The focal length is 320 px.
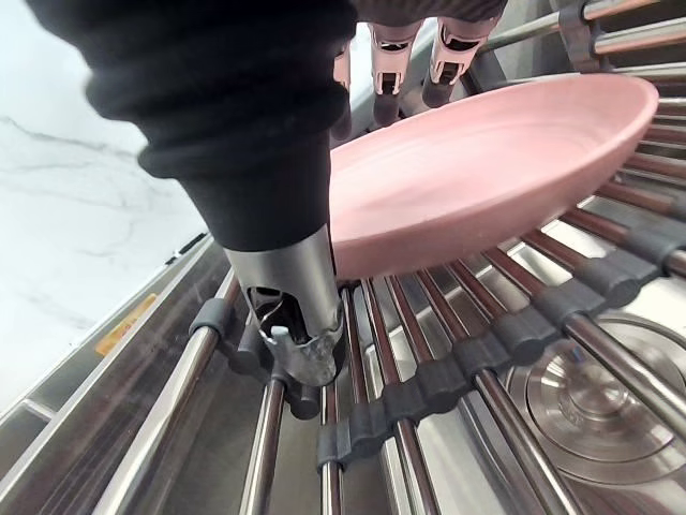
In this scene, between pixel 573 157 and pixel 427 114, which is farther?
pixel 427 114

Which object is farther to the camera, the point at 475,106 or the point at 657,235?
the point at 475,106

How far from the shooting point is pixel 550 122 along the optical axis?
7.29 inches

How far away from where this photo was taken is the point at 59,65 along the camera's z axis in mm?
375

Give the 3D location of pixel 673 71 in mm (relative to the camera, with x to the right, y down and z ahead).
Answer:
(169, -100, 158)

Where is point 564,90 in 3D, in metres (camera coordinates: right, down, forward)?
(0.128, -0.100, 0.181)

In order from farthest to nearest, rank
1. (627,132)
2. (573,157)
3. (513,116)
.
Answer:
(513,116), (573,157), (627,132)

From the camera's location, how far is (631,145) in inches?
4.20

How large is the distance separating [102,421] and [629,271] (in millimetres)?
196

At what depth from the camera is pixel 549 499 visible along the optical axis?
65 mm

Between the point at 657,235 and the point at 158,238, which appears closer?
the point at 657,235

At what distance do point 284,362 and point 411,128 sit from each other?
0.225 metres

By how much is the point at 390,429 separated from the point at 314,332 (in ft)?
0.129

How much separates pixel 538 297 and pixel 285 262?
0.219 feet

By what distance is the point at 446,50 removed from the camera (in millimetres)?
159

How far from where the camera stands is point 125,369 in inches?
6.39

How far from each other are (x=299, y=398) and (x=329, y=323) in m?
0.025

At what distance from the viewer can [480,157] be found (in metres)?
0.209

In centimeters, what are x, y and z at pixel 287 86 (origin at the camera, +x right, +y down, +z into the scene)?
(-0.7, -2.6, 4.6)

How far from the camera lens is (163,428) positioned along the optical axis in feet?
0.208

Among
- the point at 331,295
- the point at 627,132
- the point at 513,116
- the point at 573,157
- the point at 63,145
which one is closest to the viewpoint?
the point at 331,295

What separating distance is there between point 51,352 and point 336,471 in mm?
508

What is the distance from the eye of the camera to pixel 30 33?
14.35 inches
